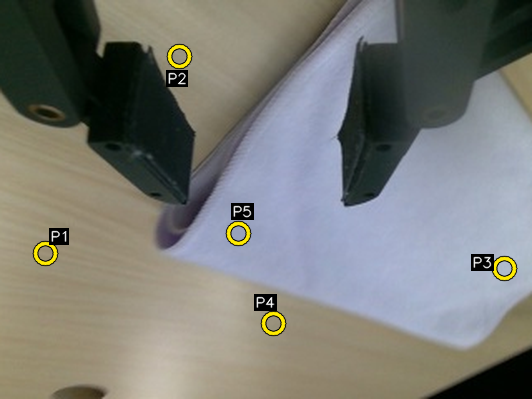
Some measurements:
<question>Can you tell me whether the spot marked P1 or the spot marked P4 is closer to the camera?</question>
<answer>spot marked P1</answer>
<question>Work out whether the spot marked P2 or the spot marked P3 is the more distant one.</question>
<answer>spot marked P3</answer>
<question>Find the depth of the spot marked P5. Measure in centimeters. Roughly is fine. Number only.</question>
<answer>22</answer>
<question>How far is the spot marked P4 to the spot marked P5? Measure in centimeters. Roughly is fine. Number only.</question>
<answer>16</answer>
